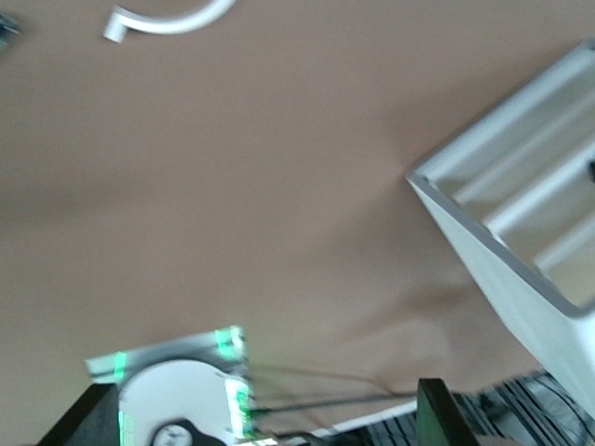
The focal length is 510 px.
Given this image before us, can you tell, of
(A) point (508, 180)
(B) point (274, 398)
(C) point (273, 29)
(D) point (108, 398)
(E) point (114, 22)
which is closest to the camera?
(D) point (108, 398)

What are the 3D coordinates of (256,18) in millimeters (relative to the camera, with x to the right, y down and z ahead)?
(-40, -198, 481)

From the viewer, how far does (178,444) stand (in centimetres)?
58.4

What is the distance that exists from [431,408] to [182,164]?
44.6cm

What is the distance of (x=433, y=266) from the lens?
0.708 m

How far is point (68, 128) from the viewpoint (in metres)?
0.486

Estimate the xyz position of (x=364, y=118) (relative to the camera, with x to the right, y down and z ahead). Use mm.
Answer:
(76, -119, 564)

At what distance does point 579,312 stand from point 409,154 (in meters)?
0.279

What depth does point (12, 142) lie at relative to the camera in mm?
479

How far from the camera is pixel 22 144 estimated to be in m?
0.483

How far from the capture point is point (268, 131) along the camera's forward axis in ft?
1.777

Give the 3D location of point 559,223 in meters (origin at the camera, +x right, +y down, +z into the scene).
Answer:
(0.250, 0.000, 0.478)

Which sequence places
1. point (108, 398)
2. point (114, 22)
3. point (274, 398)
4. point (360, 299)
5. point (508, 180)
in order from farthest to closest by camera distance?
point (274, 398), point (360, 299), point (508, 180), point (114, 22), point (108, 398)

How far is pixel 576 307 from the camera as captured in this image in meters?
0.388

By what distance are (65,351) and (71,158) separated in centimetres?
25.2

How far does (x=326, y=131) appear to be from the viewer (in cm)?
56.0

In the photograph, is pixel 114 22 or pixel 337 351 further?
pixel 337 351

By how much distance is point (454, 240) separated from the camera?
1.982ft

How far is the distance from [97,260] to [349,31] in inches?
14.46

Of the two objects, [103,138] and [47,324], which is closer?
[103,138]

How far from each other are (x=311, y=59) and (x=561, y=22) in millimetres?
305

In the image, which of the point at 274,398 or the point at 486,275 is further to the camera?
the point at 274,398

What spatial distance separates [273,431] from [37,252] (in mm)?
450
